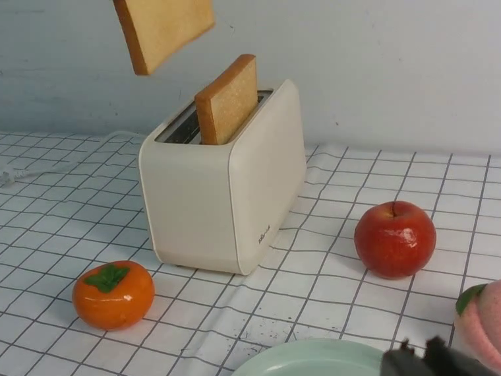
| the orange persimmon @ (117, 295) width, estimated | 85mm |
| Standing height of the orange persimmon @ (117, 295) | 59mm |
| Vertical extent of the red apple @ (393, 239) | 71mm |
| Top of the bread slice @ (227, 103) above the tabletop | 212mm |
